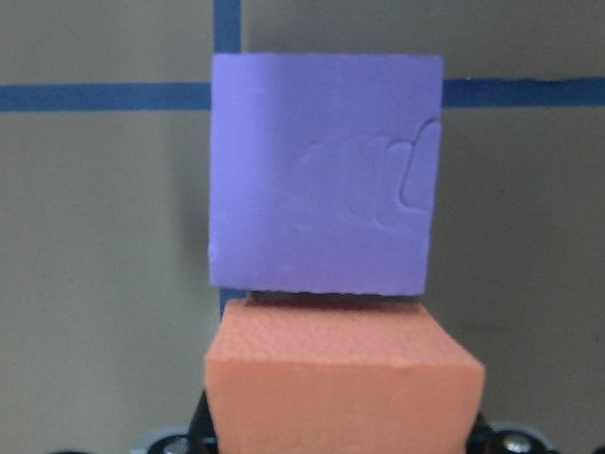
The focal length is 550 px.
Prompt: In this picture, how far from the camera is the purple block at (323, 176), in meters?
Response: ~0.140 meters.

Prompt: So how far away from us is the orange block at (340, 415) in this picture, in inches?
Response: ~4.6 inches.

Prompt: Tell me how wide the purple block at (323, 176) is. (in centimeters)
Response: ~5.8 centimeters.

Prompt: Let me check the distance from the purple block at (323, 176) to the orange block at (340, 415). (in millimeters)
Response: ~59 millimeters.

